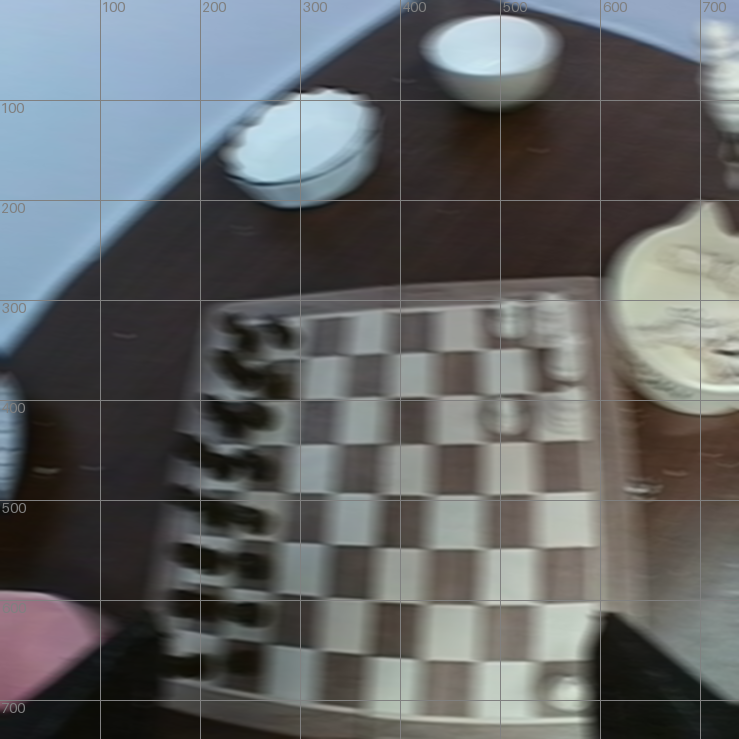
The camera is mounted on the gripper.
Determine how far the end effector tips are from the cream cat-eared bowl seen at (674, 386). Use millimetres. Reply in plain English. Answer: 267 mm.
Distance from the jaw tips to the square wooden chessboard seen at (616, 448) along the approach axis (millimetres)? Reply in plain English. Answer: It's 181 mm.
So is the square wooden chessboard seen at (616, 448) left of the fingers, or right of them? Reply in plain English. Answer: right
